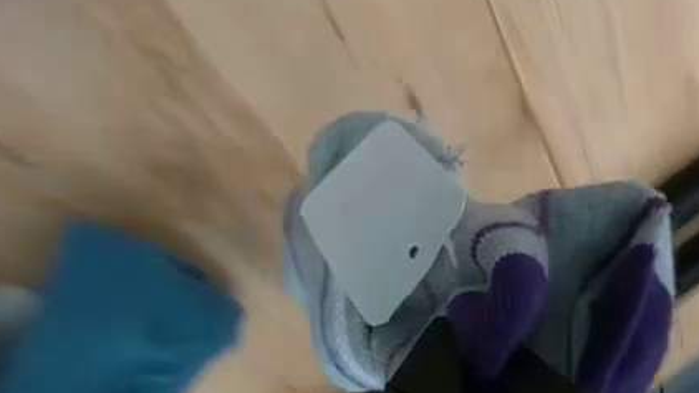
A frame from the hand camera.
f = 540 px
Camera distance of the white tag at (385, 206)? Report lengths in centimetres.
10.5 centimetres
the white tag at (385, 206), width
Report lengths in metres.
0.030 metres
